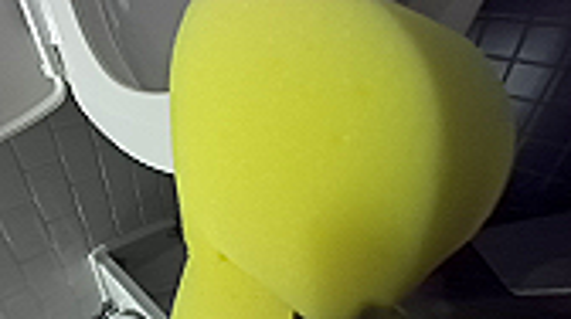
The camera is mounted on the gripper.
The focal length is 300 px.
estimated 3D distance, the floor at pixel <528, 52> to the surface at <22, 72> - 67.0 centimetres.
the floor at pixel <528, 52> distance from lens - 39.5 centimetres.
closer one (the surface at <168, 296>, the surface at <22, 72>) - The surface at <22, 72>.
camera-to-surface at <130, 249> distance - 95.6 centimetres.
